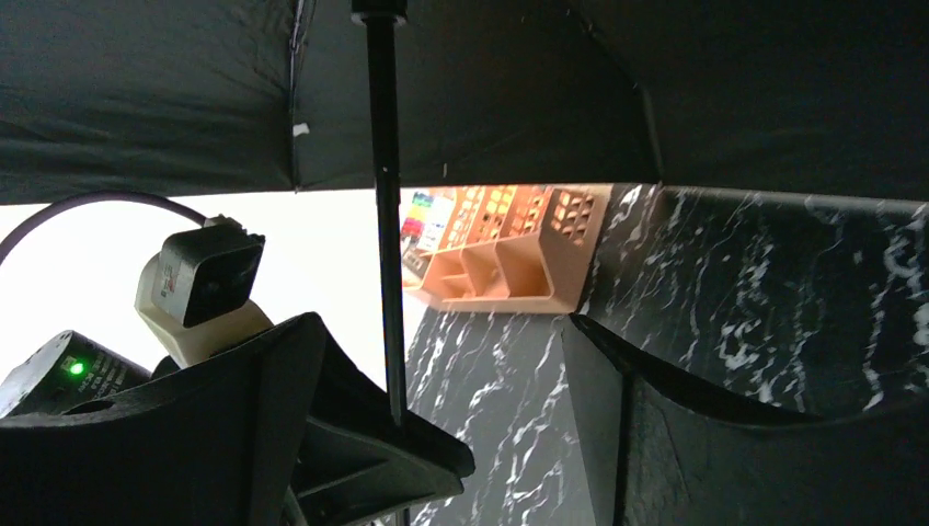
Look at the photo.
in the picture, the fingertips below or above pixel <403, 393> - Above.
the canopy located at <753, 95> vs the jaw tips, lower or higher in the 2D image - Higher.
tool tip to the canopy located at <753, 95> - 38.5 centimeters.
